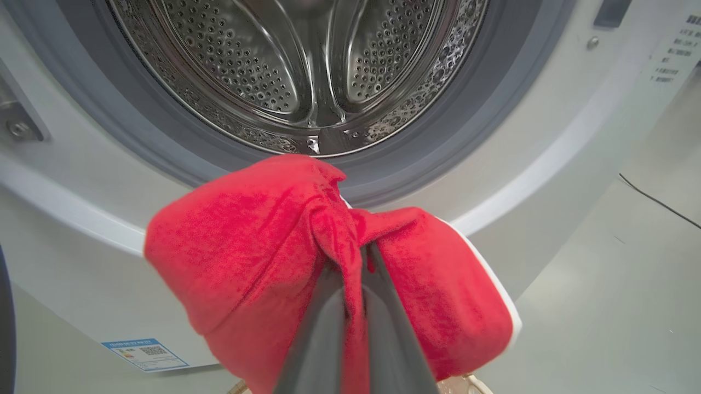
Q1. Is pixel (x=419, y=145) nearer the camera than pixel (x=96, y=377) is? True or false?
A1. true

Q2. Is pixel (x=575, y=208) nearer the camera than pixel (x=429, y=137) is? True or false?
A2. false

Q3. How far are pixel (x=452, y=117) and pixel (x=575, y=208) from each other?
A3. 17.2 centimeters

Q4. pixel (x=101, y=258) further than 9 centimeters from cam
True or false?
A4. true

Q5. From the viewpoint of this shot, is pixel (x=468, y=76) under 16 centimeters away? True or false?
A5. false

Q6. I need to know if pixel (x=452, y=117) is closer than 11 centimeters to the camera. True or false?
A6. false

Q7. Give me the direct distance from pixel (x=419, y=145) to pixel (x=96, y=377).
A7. 55.1 centimeters

